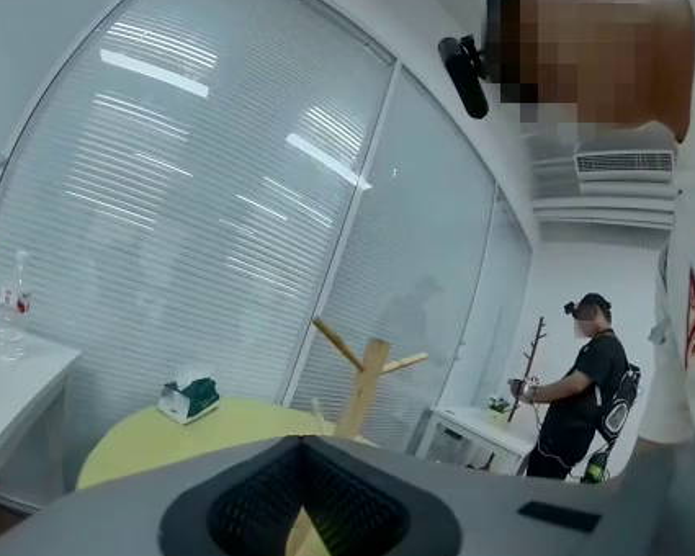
Please report the distance between the lens and point <298, 254>.
a) 2.7 feet
b) 0.7 feet
c) 5.3 feet
d) 1.4 feet
a) 2.7 feet

Please report the distance between the lens and point <90, 334>.
a) 1.4 feet
b) 2.9 feet
a) 1.4 feet

Please report the distance between the lens and point <452, 334>.
a) 3.0 feet
b) 1.9 feet
c) 7.4 feet
d) 4.7 feet
d) 4.7 feet

Please report the distance between the lens and point <476, 141>.
a) 3.2 feet
b) 5.0 feet
c) 11.8 feet
d) 7.7 feet
b) 5.0 feet

Please report the distance between the lens and point <378, 421>.
a) 3.6 feet
b) 1.7 feet
a) 3.6 feet

Please report the distance between the lens and point <463, 162>.
a) 4.7 feet
b) 8.3 feet
a) 4.7 feet

